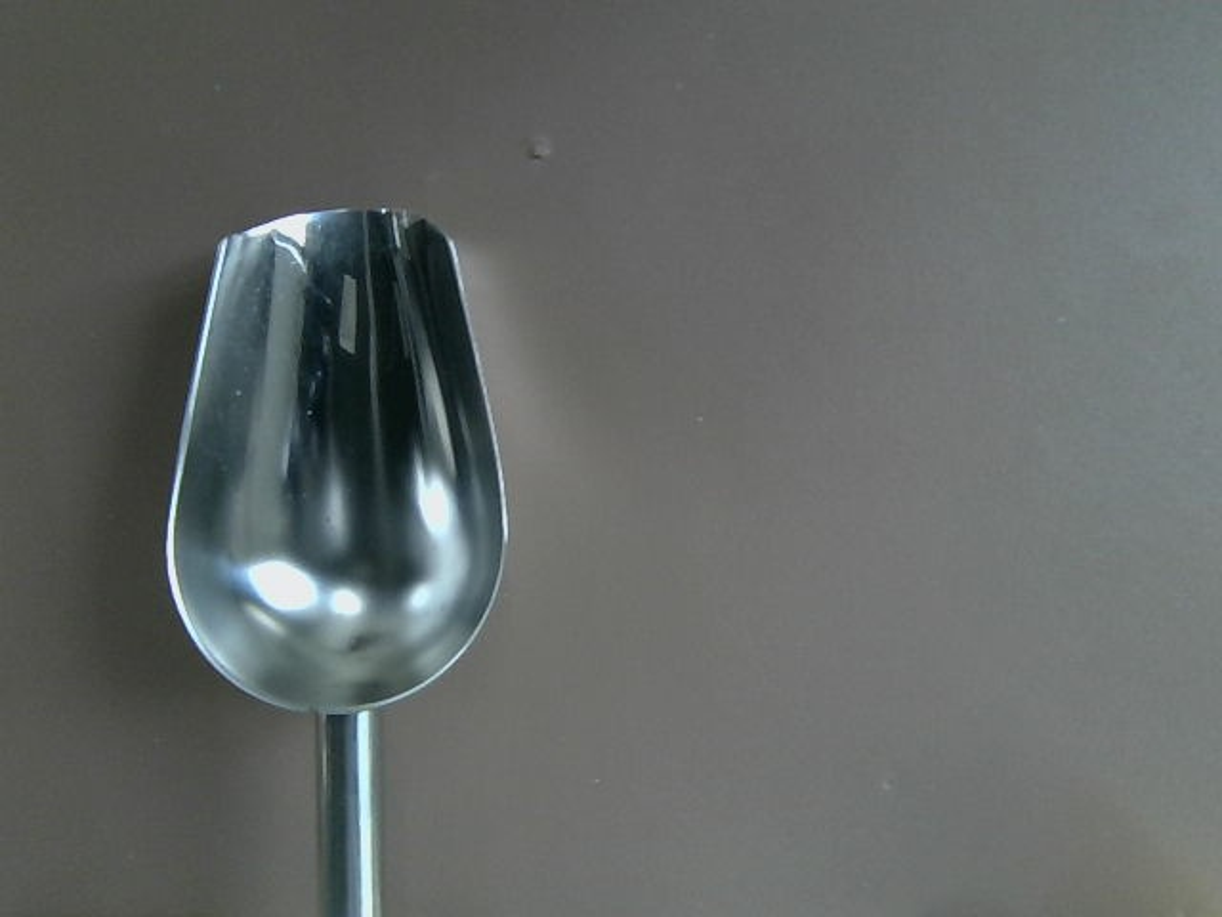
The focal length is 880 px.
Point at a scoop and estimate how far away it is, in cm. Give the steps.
Location: (337, 539)
Endpoints: (168, 563), (501, 563)
Size in the image = 501 − 168 = 333 px
Real size ≈ 10.6 cm
Distance from the camera = focal length × real size ÷ size in the image = 880 × 10.6 ÷ 333 = 28.0 cm
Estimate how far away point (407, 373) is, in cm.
28.1
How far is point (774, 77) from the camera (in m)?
0.278
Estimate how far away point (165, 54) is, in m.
0.286
